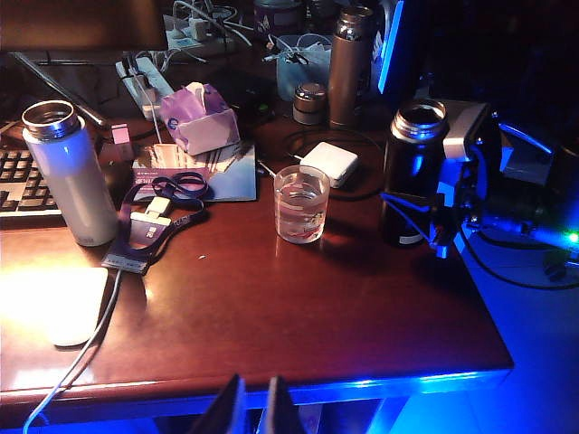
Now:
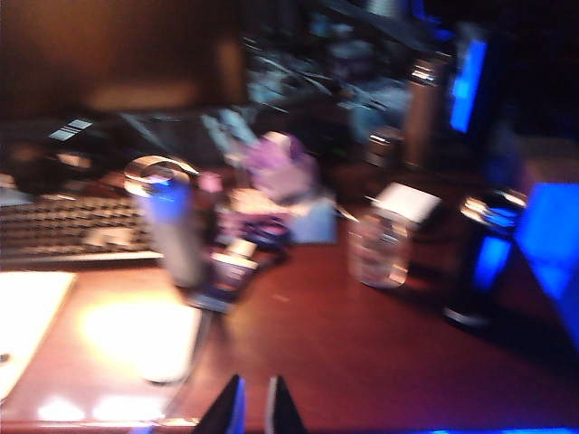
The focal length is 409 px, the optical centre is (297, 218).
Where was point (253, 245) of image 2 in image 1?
[167, 201]
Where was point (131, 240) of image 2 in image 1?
[26, 196]
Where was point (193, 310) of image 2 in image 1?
[100, 270]
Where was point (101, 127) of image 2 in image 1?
out of view
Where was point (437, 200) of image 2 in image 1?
[358, 158]
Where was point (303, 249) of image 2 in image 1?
[223, 206]
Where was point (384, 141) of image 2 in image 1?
[308, 97]
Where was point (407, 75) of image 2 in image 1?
[332, 30]
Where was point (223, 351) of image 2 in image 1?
[135, 312]
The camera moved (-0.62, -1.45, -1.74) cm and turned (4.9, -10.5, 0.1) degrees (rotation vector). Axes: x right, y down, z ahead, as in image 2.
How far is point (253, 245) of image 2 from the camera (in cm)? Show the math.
In image 1: (167, 201)
Lens distortion: small
Corrected for the turn = (167, 201) rotated by (-4.9, 10.5, -0.1) degrees = (246, 236)
Shift in y = 236 − 245 = -9 px, too small to triangulate
Estimated depth ≈ 68.8 cm
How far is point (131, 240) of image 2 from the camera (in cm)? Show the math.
In image 1: (26, 196)
Lens distortion: small
Corrected for the turn = (26, 196) rotated by (-4.9, 10.5, -0.1) degrees = (123, 232)
Shift in x = 123 − 131 = -8 px, too small to triangulate
Estimated depth ≈ 69.5 cm
